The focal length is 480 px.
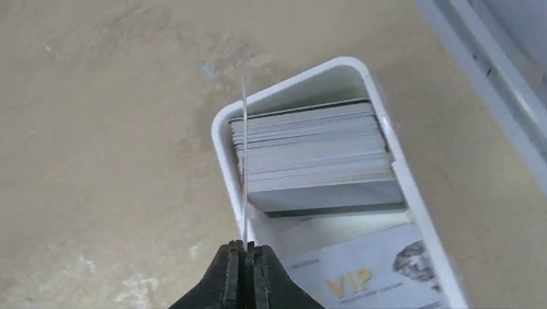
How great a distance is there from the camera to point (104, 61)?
408mm

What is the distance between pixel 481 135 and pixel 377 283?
11.2cm

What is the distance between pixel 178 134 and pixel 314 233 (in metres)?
0.133

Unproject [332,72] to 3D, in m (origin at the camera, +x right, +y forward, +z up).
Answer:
(0.034, 0.276, 0.047)

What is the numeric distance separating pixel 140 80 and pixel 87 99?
0.053m

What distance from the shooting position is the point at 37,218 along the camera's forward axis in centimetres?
38.4

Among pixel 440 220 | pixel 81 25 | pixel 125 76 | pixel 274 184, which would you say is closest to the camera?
pixel 274 184

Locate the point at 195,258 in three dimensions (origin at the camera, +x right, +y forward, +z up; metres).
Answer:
(-0.055, 0.334, -0.073)

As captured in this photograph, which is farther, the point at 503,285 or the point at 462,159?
the point at 462,159

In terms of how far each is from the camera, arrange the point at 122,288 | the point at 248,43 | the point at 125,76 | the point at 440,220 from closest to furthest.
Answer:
the point at 440,220 < the point at 122,288 < the point at 248,43 < the point at 125,76

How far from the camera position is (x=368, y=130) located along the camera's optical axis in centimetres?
26.3

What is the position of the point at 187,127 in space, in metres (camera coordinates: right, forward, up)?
(-0.066, 0.365, 0.021)

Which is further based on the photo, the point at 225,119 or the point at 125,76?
the point at 125,76

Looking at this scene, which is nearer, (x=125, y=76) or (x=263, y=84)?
(x=263, y=84)

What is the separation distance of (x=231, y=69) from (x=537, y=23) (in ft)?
0.691

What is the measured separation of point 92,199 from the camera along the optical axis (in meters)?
0.372

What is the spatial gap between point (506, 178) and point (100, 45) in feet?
1.109

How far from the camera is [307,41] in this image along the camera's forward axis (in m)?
0.355

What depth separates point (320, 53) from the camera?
349mm

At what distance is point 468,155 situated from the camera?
0.300 m

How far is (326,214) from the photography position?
309mm

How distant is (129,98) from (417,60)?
22.6cm

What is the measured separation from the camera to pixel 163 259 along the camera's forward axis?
341 millimetres
